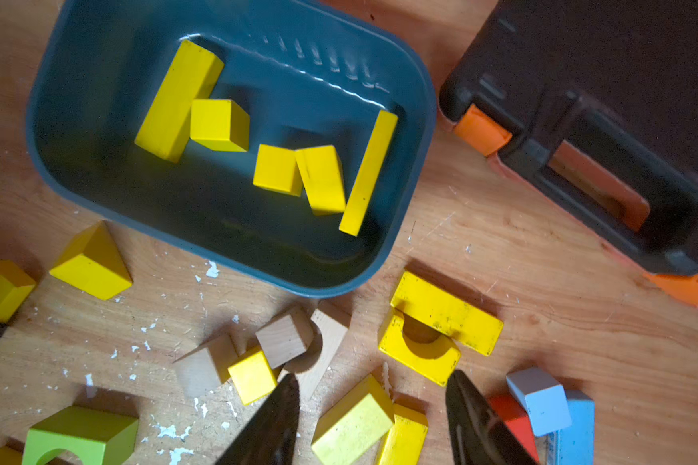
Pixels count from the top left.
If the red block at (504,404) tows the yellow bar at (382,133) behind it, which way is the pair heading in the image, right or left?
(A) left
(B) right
B
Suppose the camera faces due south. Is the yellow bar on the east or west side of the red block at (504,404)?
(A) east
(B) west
A
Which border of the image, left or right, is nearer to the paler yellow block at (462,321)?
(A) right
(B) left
A
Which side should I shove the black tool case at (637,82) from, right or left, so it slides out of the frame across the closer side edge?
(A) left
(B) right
A
